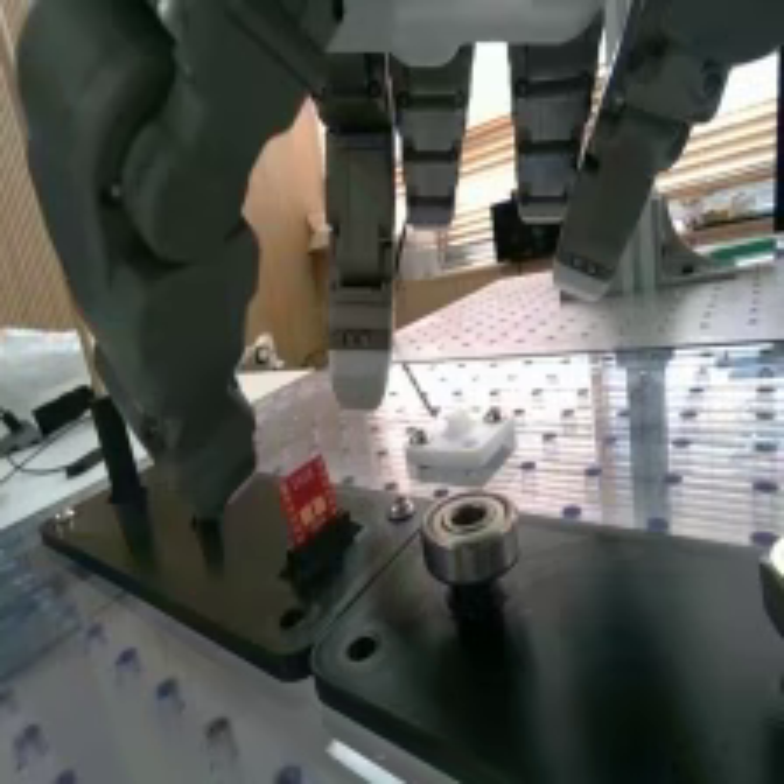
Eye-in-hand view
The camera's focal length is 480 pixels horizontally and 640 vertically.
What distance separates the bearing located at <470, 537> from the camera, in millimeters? Looks like 111 millimeters.
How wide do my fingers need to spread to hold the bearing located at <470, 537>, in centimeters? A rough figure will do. Just about 2 centimeters.
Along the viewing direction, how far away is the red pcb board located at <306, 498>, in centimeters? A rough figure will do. 15 centimeters, roughly.
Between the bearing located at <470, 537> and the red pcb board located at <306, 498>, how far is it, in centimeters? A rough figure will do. Straight line: 6 centimeters.
